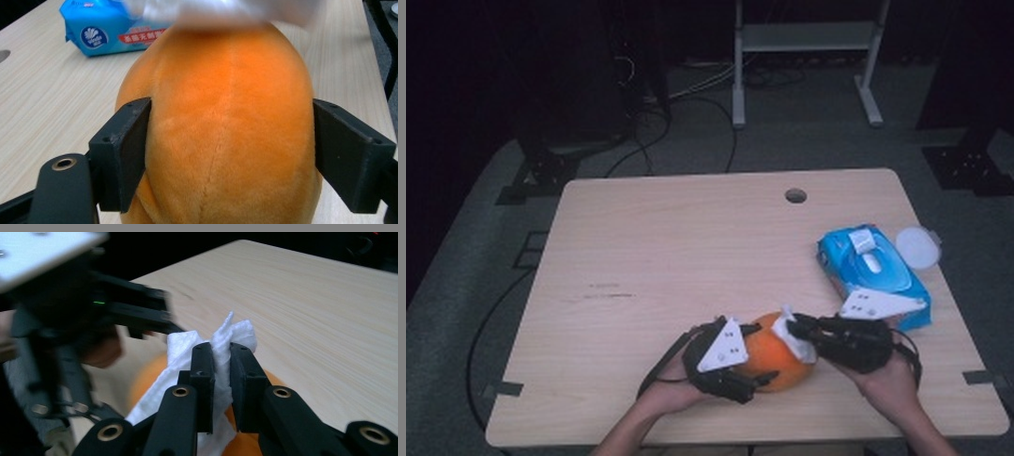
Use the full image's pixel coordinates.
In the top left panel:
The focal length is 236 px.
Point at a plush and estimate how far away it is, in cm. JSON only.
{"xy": [222, 118], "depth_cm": 7.2}
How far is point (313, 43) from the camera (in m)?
0.259
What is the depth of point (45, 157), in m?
0.214
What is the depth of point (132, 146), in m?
0.073
